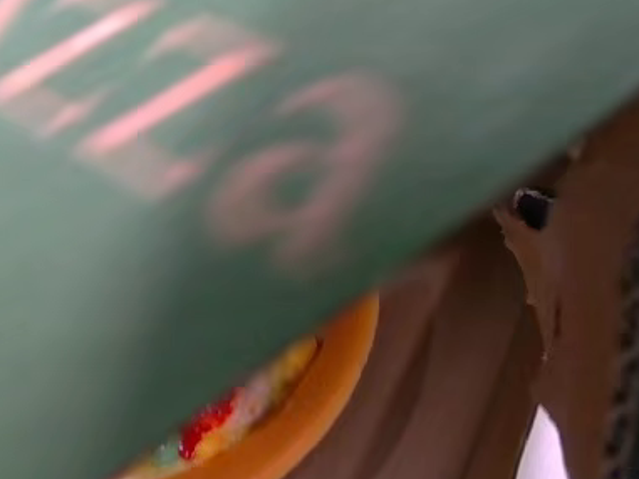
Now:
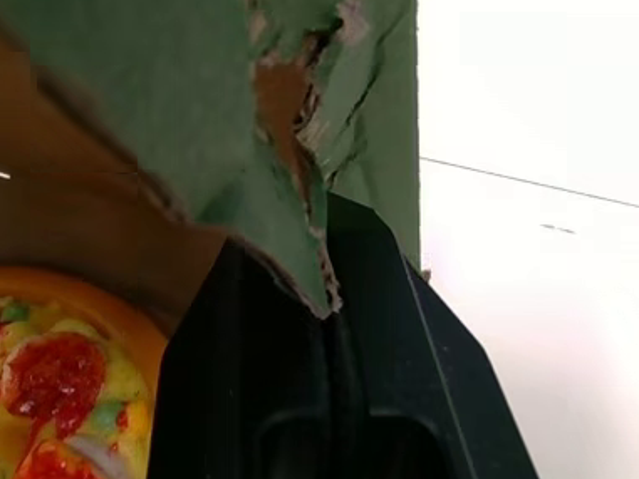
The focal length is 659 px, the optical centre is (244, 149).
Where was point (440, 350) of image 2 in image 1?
on the gripper
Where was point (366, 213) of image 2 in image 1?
on the gripper
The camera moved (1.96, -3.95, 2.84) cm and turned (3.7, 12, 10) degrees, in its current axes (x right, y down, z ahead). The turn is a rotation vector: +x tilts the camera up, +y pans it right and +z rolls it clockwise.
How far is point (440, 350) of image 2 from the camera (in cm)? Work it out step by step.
Match in image 1: it moves with the camera, so can't triangulate
Estimated depth ≈ 6.4 cm
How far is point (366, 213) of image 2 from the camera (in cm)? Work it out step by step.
Match in image 1: it moves with the camera, so can't triangulate
Estimated depth ≈ 7.9 cm
